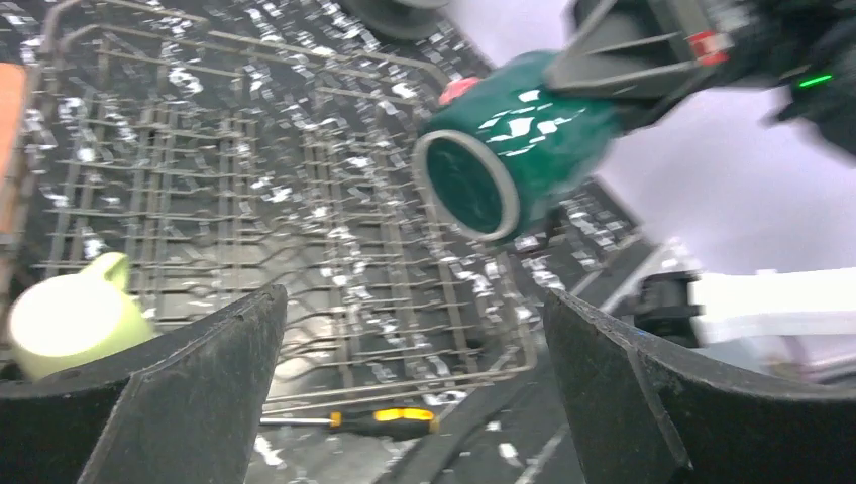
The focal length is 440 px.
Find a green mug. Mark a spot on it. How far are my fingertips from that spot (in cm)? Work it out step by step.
Where the fingertips would meet: pixel (413, 298), depth ≈ 14.9 cm
Green mug: pixel (512, 143), depth ≈ 20.8 cm
Ahead = object depth − fingertip depth = 20.8 − 14.9 = 5.9 cm
Right of the fingertips ≈ 4.6 cm
Down from the fingertips ≈ -6.7 cm
Total distance = √(ahead² + right² + down²) = √(5.9² + 4.6² + (-6.7)²) = 10.0 cm
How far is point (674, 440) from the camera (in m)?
0.076
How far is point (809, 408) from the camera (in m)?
0.050
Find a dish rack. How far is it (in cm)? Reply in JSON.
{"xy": [215, 141], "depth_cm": 50.3}
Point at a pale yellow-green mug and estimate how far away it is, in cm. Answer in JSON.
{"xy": [79, 322], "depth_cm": 28.0}
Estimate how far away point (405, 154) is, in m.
0.578
